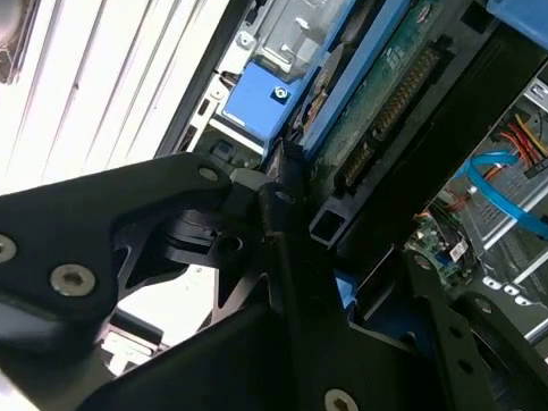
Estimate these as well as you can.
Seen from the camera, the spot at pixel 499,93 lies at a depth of ten centimetres.
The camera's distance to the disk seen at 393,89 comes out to eleven centimetres.
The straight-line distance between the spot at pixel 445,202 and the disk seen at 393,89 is thirty-five centimetres.
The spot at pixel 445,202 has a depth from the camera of forty-three centimetres.
